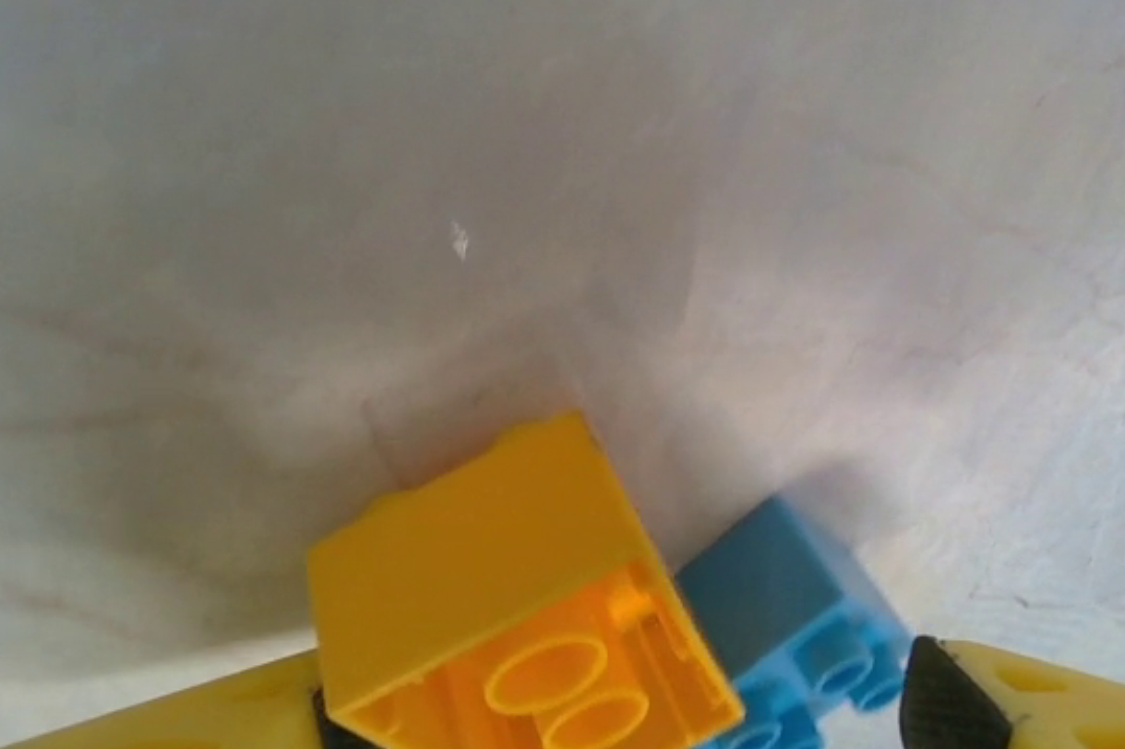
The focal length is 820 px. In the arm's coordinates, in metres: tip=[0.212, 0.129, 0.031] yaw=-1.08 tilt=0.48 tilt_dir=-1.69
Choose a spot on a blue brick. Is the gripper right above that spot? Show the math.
Blue brick: pixel (796, 656)
Spot straight below the gripper: (644, 685)
Error right in the image ≈ 0.023 m
Error up in the image ≈ -0.016 m, after correcting for the viewing angle (in raw pixels, the point is above the landing spot)
Image right, in the arm's axes = (cos(yaw), sin(yaw)) = (cos(-1.08), sin(-1.08)) = (0.471, -0.882)
Image up, in the arm's axes = (-sin(yaw), cos(yaw)) = (0.882, 0.471)
Move = error right · image right + error up · image up = 0.023 · (0.471, -0.882) + (-0.016) · (0.882, 0.471) = (-0.003, -0.028) m
Goal = tip + move = (0.212, 0.129) + (-0.003, -0.028) = (0.209, 0.101) m
Length of the move = √((-0.003)² + (-0.028)²) = 0.028 m
Lined up (within 0.02 m)? 0.028 ≥ 0.02, so no
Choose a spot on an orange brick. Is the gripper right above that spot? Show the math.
Orange brick: pixel (516, 624)
Spot straight below the gripper: (644, 685)
Error right in the image ≈ -0.013 m
Error up in the image ≈ 0.018 m
Image right, in the arm's axes = (cos(yaw), sin(yaw)) = (cos(-1.08), sin(-1.08)) = (0.471, -0.882)
Image up, in the arm's axes = (-sin(yaw), cos(yaw)) = (0.882, 0.471)
Move = error right · image right + error up · image up = -0.013 · (0.471, -0.882) + 0.018 · (0.882, 0.471) = (0.010, 0.020) m
Goal = tip + move = (0.212, 0.129) + (0.010, 0.020) = (0.222, 0.149) m
Length of the move = √(0.010² + 0.020²) = 0.022 m
Lined up (within 0.02 m)? 0.022 ≥ 0.02, so no
